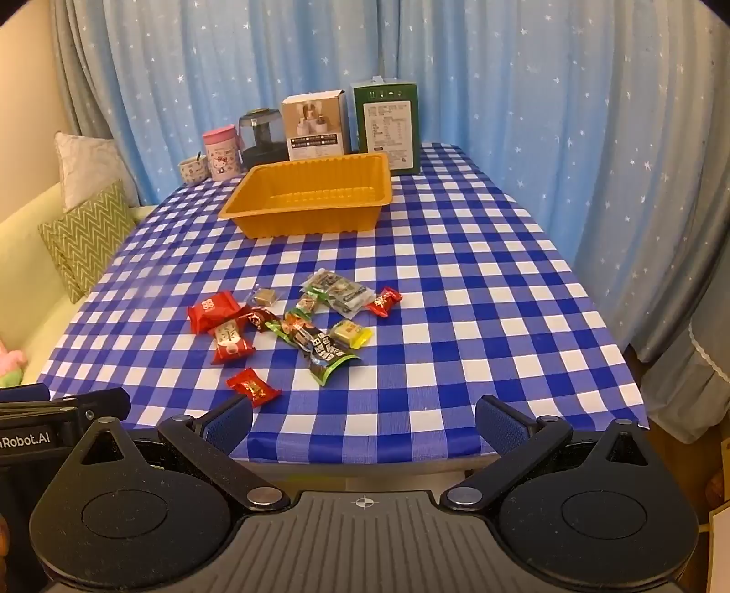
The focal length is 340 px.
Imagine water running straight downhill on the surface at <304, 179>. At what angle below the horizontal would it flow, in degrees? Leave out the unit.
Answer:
82
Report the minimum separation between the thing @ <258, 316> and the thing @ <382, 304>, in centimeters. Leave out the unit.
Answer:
10.6
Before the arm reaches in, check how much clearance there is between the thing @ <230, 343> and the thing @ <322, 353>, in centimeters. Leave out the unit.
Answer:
3.6
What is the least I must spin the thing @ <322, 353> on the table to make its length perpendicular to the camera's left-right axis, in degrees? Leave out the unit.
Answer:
40
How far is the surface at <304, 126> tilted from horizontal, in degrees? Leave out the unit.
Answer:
88
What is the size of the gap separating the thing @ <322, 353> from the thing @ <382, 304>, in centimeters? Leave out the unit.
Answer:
6.4
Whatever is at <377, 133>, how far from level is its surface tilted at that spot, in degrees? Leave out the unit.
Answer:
89
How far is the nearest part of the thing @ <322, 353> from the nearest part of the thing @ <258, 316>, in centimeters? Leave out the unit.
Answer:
1.9
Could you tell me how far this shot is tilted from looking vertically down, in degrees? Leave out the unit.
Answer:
49
